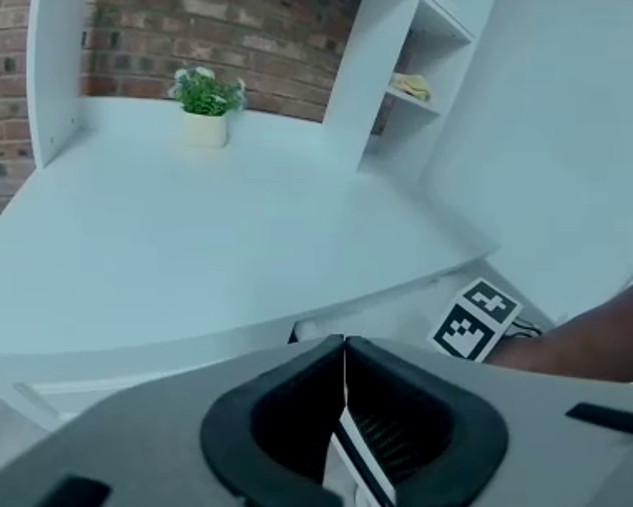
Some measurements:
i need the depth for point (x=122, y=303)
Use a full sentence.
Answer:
The estimated depth of point (x=122, y=303) from the camera is 23.3 centimetres.
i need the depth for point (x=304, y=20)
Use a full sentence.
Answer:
The estimated depth of point (x=304, y=20) from the camera is 55.9 centimetres.
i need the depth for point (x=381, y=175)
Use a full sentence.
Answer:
The estimated depth of point (x=381, y=175) from the camera is 74.7 centimetres.
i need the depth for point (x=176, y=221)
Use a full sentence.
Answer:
The estimated depth of point (x=176, y=221) from the camera is 34.6 centimetres.
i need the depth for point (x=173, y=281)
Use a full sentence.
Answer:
The estimated depth of point (x=173, y=281) from the camera is 27.5 centimetres.
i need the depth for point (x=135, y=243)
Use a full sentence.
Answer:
The estimated depth of point (x=135, y=243) from the camera is 29.3 centimetres.
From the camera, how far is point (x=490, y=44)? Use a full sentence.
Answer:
Relative to the camera, point (x=490, y=44) sits at a depth of 66.9 centimetres.
